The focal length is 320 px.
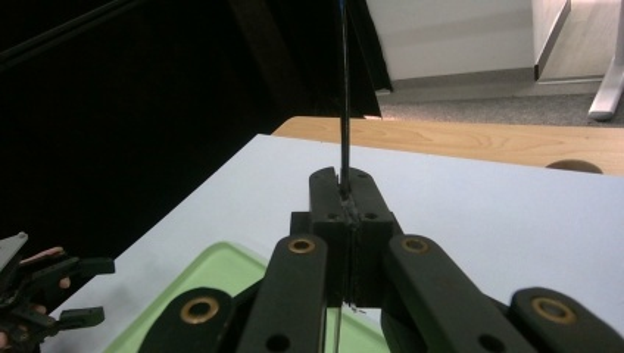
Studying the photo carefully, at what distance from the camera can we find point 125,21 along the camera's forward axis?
1053mm

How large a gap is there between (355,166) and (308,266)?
410mm

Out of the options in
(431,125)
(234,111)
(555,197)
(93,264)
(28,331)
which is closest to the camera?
(555,197)

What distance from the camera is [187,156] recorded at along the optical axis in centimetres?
128.5

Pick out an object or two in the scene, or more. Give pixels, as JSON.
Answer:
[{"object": "handle", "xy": [343, 88]}]

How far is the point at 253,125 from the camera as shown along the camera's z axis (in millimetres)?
1510

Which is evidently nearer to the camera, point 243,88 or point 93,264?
point 93,264

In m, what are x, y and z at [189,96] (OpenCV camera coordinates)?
(-0.482, -0.315, 1.259)

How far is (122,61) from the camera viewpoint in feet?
3.482

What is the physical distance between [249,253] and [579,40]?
1.965 metres

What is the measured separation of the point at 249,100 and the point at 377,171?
114.9 cm

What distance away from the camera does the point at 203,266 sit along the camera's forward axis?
438 mm

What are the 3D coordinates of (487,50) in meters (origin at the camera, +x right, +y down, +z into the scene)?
(0.848, -0.603, 1.526)

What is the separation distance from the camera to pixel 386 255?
7.4 centimetres

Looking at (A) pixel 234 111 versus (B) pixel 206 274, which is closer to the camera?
(B) pixel 206 274

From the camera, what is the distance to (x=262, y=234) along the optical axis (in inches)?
17.36

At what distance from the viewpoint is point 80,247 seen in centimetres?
105.2

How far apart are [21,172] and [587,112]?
194.1 centimetres
